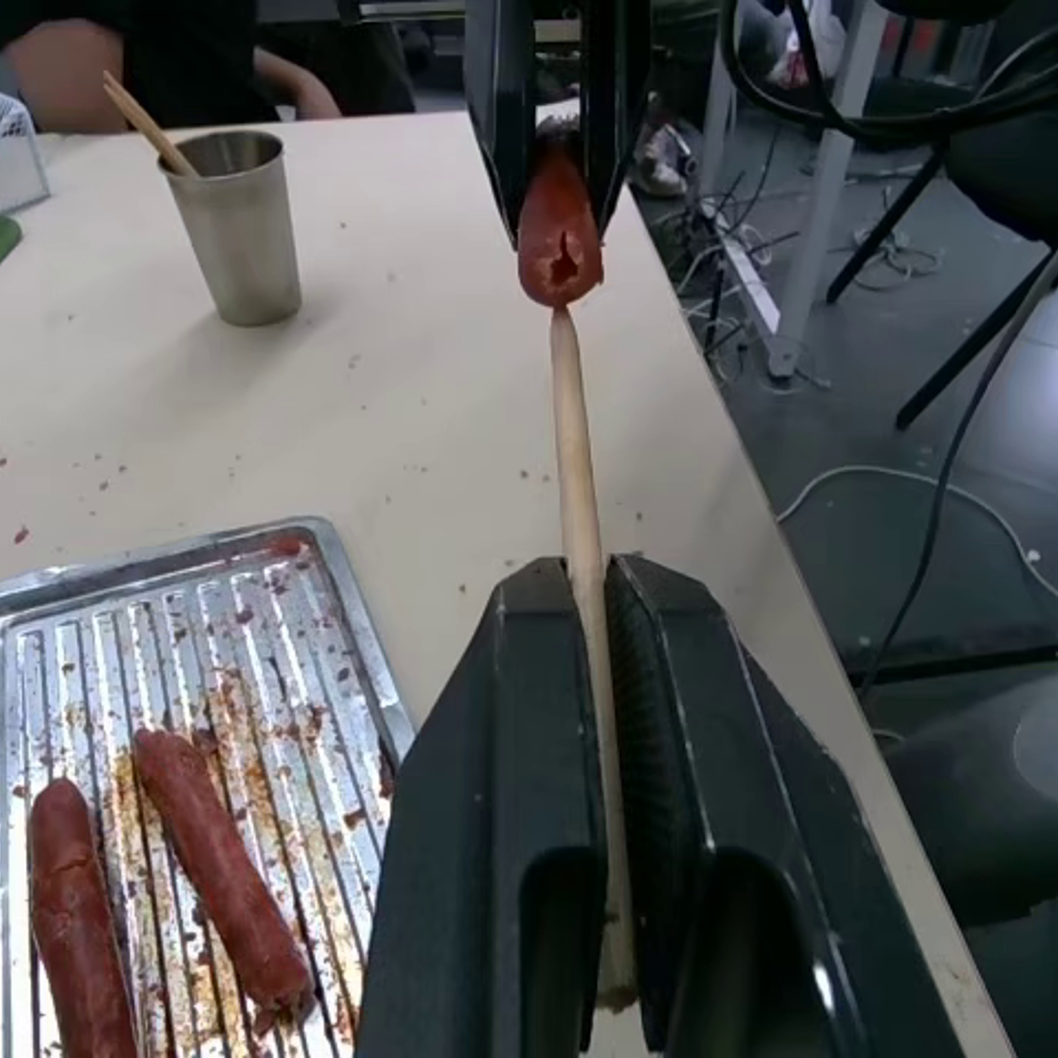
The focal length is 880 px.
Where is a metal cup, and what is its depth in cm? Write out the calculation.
Position in the image: (243, 223)
Edges: (217, 130), (243, 324)
Size in the image = sqrt((243 - 217)**2 + (324 - 130)**2) = 196 px
Real size ~ 10.1 cm
Depth = focal length * real size / size in the image = 880 * 10.1 / 196 = 45.3 cm
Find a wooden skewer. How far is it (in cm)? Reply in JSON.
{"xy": [576, 466], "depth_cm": 11.2}
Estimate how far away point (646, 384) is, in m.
0.439
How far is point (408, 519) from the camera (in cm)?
36.6
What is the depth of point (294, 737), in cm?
28.2
